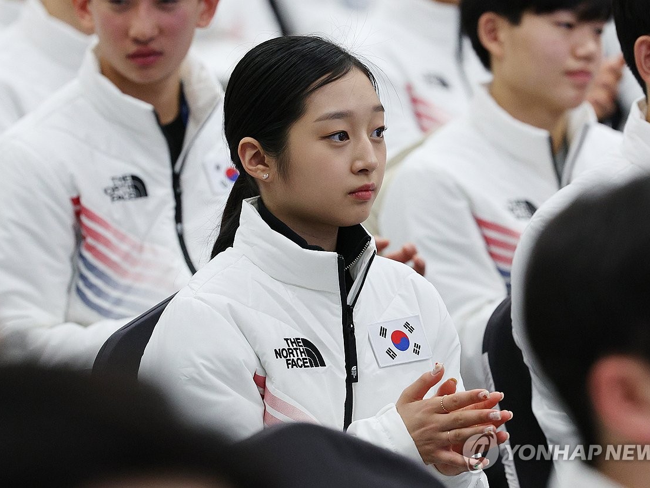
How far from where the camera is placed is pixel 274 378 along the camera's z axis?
141 inches

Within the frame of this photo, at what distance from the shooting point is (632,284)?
194 centimetres

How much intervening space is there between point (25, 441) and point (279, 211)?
9.05 feet

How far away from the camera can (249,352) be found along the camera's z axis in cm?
357

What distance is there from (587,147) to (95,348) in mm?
2086

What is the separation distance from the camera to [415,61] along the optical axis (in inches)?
328

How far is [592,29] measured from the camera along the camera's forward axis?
6.06 m

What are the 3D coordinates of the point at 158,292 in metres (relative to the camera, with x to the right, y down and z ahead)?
(-0.39, 0.11, 5.13)

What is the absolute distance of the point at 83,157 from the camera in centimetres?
520

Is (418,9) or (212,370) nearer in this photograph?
(212,370)

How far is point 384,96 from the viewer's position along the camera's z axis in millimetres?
7265

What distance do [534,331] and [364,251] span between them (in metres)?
1.79

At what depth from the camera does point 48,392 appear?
4.24 feet

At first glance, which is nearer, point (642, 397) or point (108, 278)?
point (642, 397)

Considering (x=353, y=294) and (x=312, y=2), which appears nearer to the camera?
(x=353, y=294)

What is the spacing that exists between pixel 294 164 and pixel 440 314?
0.40 meters

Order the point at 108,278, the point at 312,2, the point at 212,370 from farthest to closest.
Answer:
the point at 312,2 > the point at 108,278 > the point at 212,370

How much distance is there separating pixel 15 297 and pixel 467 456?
175cm

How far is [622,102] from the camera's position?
27.5ft

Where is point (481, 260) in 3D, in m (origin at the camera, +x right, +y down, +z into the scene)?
(0.40, 0.04, 5.52)

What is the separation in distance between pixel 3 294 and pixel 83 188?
35cm

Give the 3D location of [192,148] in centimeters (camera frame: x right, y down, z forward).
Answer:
(-34, -24, 547)

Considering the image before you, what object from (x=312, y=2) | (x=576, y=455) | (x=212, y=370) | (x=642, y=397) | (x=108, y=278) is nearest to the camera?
(x=642, y=397)
